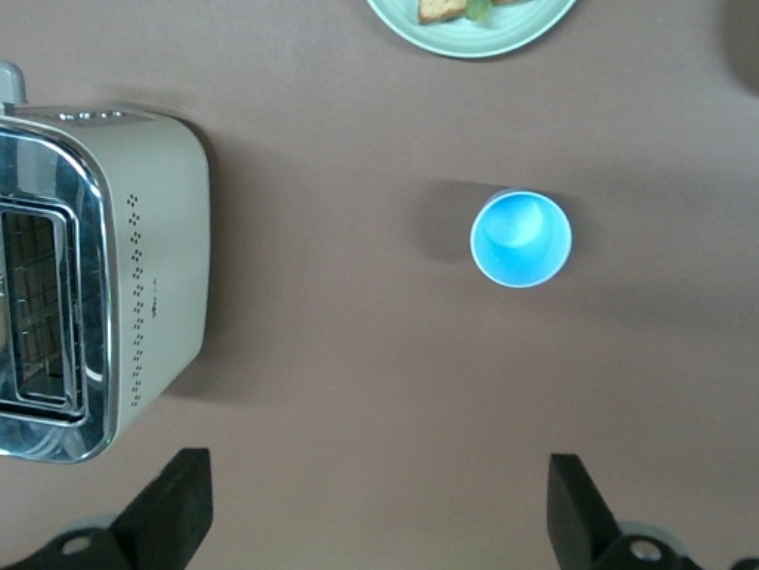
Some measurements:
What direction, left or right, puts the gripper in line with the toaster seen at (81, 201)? Left
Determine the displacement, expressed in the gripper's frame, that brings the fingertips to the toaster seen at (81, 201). 0.201 m left, 0.087 m up and 0.202 m forward
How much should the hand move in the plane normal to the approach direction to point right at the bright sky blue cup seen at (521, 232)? 0.106 m right and 0.063 m up
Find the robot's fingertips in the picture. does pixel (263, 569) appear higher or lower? Lower
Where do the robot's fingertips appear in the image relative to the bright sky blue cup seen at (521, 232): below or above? Below
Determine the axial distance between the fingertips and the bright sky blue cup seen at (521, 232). 0.366 m
